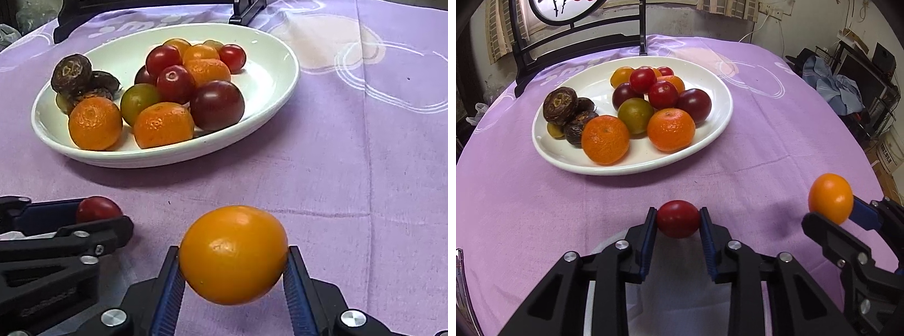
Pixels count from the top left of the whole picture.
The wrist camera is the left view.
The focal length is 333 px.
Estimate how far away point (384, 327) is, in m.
0.070
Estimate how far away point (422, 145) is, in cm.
23.7
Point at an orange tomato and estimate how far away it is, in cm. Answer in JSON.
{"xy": [231, 255], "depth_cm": 10.1}
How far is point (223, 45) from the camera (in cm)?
34.2
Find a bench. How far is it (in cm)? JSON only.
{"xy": [421, 182], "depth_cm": 21.2}
